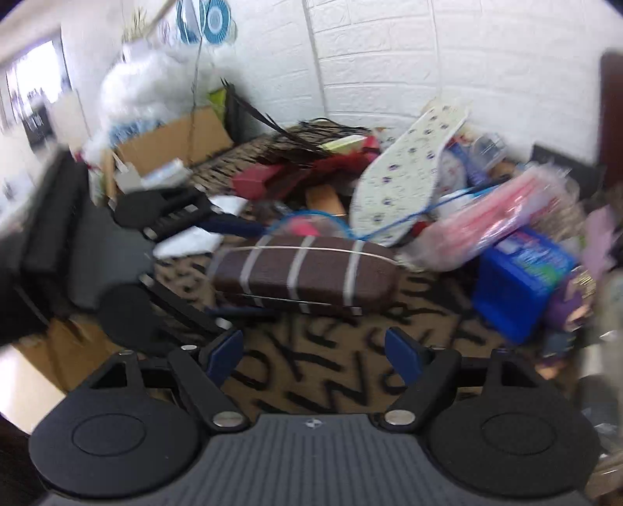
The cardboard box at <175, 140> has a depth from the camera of 67.0 centimeters.
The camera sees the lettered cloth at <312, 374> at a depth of 16.9 centimeters.
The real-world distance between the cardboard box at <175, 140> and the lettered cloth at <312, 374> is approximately 74.9 centimeters.
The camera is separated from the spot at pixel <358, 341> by 18.0 centimeters.
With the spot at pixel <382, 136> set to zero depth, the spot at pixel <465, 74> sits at 7.8 centimeters.
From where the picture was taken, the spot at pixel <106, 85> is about 60.8 centimeters away.
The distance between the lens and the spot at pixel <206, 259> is 28.7 centimeters.
